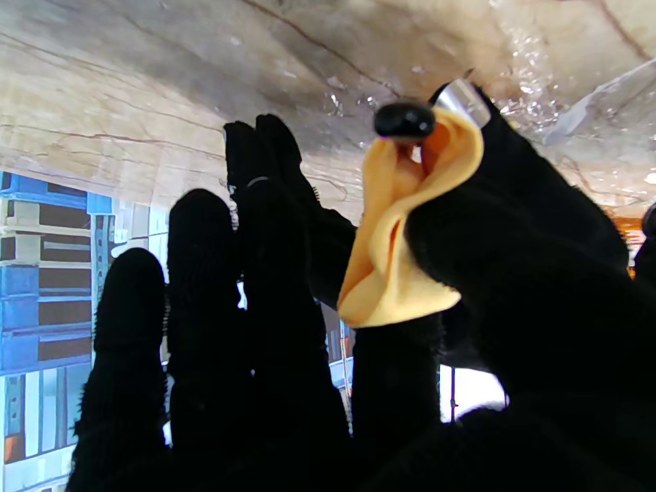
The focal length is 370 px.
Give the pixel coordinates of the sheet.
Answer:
[398,225]

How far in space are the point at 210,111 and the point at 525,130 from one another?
0.156m

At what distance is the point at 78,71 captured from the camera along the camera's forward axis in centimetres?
14.7

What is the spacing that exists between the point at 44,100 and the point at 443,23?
0.183 meters

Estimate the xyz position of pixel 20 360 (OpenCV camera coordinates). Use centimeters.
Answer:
(-25.3, 9.4, 27.9)

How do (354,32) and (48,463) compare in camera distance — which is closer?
(354,32)

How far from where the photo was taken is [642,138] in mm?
201

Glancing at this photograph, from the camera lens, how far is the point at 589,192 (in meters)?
0.290

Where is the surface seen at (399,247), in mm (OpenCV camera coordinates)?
(17, 0, 92)

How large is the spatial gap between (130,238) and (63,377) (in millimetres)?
147

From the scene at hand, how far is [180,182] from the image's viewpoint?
0.975 ft

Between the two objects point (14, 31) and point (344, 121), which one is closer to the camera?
point (14, 31)

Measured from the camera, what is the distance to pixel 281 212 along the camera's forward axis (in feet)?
0.334

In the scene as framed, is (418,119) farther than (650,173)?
No

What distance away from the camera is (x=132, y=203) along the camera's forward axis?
373 millimetres

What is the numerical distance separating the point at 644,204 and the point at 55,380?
505mm

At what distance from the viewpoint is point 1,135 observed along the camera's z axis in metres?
0.212

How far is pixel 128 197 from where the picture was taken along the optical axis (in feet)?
1.141
